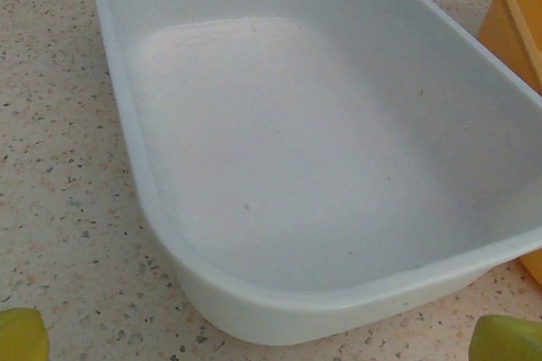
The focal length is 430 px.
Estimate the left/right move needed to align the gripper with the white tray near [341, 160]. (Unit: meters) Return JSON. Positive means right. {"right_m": 0.044}
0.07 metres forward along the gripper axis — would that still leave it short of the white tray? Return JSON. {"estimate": true}
